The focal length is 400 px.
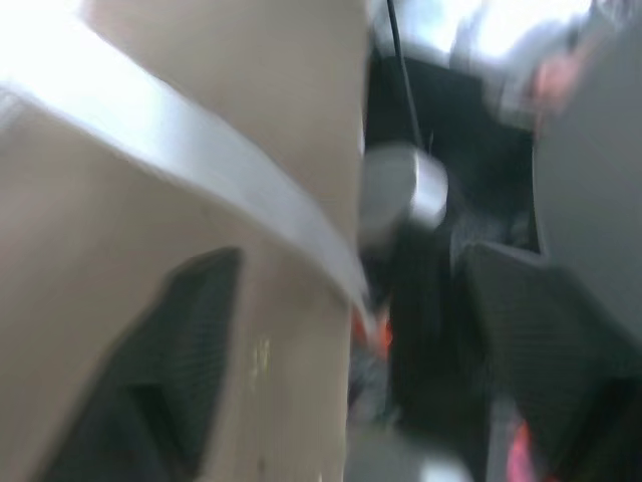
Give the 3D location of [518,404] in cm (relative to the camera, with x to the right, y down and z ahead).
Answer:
(3.5, 3.0, 7.2)

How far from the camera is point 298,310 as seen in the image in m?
0.119

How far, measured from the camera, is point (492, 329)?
80 mm

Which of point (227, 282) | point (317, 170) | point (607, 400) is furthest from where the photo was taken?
point (317, 170)

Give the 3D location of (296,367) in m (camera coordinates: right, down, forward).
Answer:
(-0.008, 0.037, 0.114)

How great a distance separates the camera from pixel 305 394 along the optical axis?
0.112m

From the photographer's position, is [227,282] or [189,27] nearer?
[227,282]

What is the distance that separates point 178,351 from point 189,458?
1.7 centimetres

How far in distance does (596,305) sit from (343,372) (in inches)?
2.66

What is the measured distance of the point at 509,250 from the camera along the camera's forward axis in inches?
3.58

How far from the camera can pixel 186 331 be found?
66 mm

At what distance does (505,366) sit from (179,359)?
2.32 inches

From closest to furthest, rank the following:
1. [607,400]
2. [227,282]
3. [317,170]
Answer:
[607,400]
[227,282]
[317,170]

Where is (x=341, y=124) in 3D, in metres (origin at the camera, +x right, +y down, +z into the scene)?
(0.007, -0.047, 0.165)

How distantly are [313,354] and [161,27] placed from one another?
0.450 ft

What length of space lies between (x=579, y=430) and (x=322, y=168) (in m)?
0.109

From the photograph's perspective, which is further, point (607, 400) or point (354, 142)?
point (354, 142)

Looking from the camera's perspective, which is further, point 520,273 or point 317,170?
point 317,170

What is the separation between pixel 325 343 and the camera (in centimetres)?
11.8

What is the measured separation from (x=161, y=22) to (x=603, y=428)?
18.4 cm

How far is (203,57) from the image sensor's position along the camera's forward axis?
15.5 cm

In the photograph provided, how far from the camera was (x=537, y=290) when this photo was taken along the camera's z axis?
0.252 ft

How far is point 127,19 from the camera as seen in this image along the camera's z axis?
149 millimetres
